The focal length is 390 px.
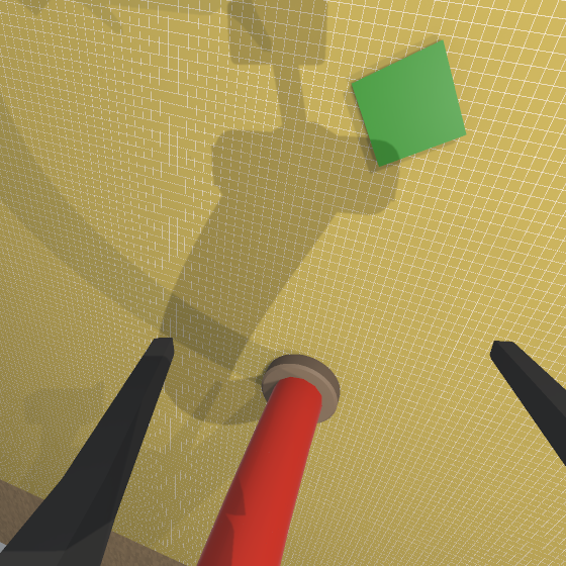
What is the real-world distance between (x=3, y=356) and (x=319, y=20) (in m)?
0.67

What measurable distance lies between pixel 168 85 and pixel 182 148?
5.3cm

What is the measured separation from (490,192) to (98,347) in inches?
20.00

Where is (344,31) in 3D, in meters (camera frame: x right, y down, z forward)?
(0.044, -0.182, 0.286)

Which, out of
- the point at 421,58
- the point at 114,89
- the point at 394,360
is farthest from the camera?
the point at 394,360

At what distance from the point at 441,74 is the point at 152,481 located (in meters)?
0.72

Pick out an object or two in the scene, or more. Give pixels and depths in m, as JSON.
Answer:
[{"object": "tile", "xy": [410, 105], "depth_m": 0.286}]

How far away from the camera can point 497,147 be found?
290 millimetres

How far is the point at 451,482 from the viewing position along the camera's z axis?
0.46m

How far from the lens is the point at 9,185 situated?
45.6 centimetres

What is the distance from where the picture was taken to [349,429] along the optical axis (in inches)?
18.67

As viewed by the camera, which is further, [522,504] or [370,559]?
[370,559]

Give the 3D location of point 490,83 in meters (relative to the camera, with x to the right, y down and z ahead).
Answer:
(0.144, -0.139, 0.274)

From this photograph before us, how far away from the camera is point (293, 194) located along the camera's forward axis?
356mm

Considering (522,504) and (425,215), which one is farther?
(522,504)

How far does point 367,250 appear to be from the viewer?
1.179 ft

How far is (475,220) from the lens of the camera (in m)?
0.32

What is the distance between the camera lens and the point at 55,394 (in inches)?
25.27
